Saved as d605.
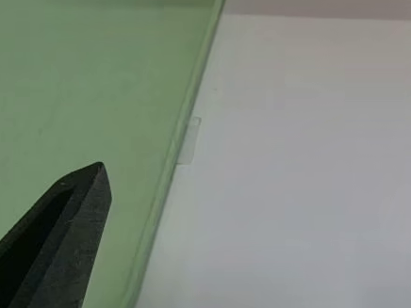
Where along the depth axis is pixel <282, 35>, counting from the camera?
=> Pixel <282, 35> sits about 35.7 cm away.
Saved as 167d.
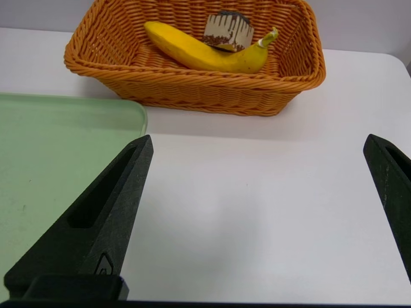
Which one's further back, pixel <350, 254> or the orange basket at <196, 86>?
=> The orange basket at <196, 86> is deeper.
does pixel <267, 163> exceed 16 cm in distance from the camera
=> yes
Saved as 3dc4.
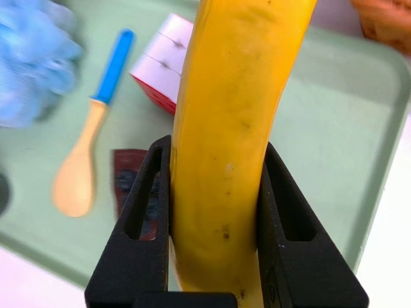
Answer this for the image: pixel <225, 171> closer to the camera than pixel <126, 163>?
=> yes
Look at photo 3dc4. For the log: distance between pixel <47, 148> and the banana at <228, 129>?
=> My estimate is 23.5 cm.
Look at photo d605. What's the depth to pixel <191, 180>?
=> Close to 29.7 cm.
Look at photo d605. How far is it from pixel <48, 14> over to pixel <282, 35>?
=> About 14.5 cm, straight-line.
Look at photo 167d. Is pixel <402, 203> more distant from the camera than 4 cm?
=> yes
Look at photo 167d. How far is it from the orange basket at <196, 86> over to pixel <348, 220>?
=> The distance is about 22.6 cm.
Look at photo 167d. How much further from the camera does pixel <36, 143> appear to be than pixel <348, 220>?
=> by 6.5 cm
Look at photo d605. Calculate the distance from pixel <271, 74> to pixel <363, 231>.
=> approx 11.2 cm
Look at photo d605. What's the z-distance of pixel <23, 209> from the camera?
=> About 30.0 cm from the camera.
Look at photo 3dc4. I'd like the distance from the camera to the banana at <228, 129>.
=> The camera is 9.1 cm from the banana at <228, 129>.
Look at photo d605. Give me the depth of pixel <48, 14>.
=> Approximately 39.8 cm.
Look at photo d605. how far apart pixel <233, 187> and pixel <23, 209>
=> Best guess: 9.9 cm.
